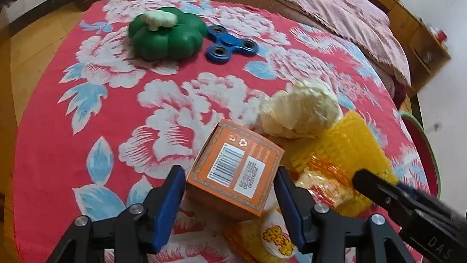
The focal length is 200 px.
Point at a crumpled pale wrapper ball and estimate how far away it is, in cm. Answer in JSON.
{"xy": [300, 112], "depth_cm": 14.5}
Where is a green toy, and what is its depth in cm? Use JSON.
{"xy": [165, 38], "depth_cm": 18.7}
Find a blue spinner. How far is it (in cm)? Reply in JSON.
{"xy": [228, 48], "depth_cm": 23.1}
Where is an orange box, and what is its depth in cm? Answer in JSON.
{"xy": [235, 168], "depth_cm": 10.4}
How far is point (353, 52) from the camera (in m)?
0.366
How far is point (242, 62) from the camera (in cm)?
23.3
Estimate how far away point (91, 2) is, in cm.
105.1
